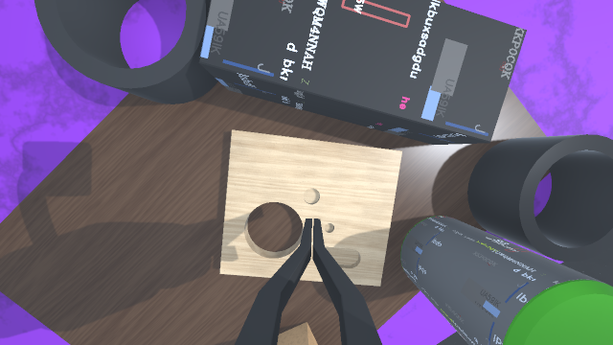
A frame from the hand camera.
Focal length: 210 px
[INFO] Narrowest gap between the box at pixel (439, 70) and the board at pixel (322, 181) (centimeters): 1.4 centimetres
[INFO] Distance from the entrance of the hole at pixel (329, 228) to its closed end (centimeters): 0.4 centimetres
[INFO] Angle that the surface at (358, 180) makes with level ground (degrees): 0 degrees
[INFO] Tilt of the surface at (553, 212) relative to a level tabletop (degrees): 90 degrees
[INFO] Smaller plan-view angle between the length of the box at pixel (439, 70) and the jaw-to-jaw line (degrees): 13 degrees
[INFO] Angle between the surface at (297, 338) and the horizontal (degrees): 90 degrees
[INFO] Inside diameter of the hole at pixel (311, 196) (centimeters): 1.5 centimetres
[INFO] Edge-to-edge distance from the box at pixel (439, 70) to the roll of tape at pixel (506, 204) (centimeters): 4.8 centimetres
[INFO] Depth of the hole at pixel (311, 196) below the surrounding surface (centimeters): 0.4 centimetres
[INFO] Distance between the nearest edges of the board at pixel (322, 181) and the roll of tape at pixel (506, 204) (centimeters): 7.7 centimetres
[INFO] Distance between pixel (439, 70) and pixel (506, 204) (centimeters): 12.3 centimetres
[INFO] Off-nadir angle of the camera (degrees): 7 degrees
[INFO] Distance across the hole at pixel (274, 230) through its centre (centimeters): 5.1 centimetres
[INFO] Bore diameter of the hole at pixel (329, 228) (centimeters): 0.9 centimetres
